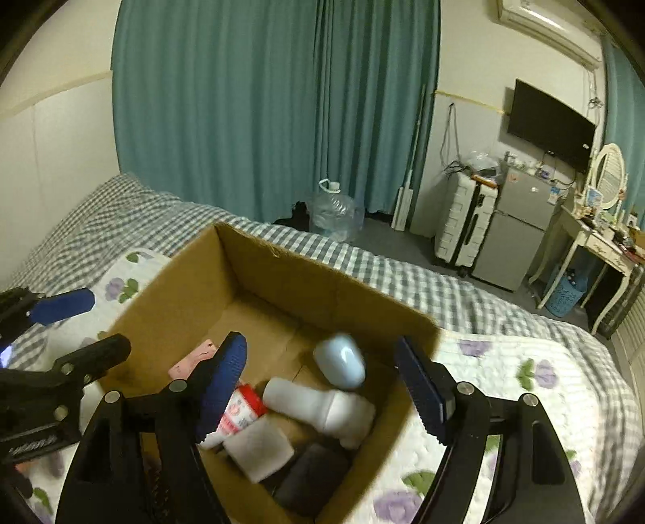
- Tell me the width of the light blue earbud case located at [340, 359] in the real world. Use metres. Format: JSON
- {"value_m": 0.042}
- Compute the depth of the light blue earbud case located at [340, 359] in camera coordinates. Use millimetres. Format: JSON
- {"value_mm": 216}
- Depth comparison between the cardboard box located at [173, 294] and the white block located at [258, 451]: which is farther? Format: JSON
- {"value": "cardboard box"}
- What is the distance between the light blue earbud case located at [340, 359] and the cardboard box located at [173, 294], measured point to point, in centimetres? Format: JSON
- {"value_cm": 16.6}
